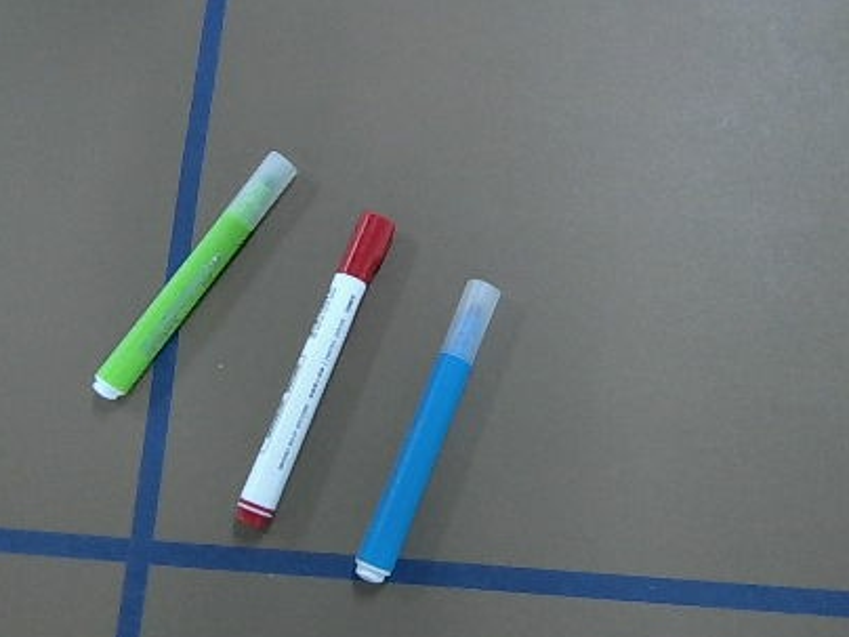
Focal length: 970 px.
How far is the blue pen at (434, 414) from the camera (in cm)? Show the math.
True size ≈ 13.2 cm
Opposite edges: (368, 579), (487, 284)
Size in pixels = sqrt((487 - 368)^2 + (579 - 284)^2) = 318 px
Distance from the camera = focal length * true size / size in pixels = 970 * 13.2 / 318 = 40.3 cm
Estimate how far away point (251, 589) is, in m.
0.406
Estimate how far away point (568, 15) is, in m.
0.465
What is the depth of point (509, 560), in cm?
39.9
